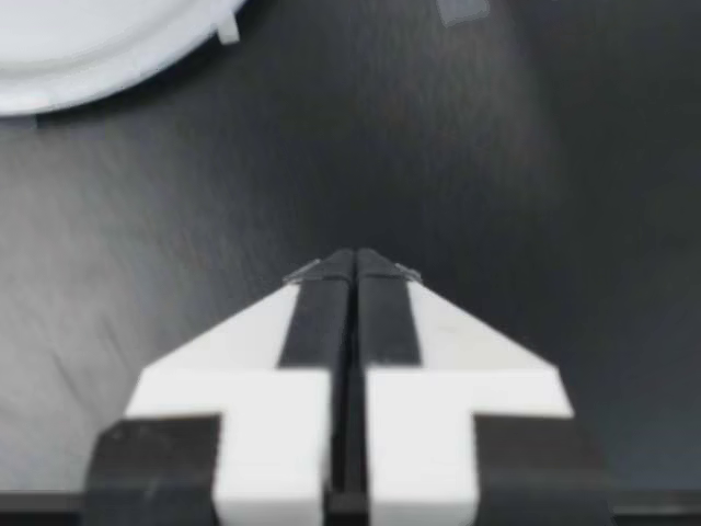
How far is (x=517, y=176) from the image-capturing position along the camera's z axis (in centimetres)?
26.8

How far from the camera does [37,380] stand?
0.854 ft

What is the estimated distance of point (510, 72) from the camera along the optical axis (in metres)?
0.277

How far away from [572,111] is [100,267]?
0.633ft

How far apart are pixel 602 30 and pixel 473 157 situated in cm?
7.6

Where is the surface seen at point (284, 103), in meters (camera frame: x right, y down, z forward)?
(-0.026, -0.069, 0.282)

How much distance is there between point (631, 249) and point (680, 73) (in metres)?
0.076

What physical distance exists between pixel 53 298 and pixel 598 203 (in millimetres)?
211

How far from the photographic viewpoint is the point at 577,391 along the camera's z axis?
25.1 centimetres

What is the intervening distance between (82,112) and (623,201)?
0.712ft

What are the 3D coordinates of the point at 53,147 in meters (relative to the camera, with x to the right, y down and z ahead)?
(-0.118, -0.050, 0.279)

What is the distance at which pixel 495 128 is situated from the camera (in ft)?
0.894

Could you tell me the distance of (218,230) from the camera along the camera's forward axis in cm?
26.8

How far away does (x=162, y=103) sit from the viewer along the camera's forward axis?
0.920ft

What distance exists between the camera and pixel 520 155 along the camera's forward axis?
270 mm

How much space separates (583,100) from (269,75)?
0.124 meters

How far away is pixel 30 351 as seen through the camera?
263 mm

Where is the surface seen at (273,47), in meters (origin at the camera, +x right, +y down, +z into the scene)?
(-0.030, -0.091, 0.283)
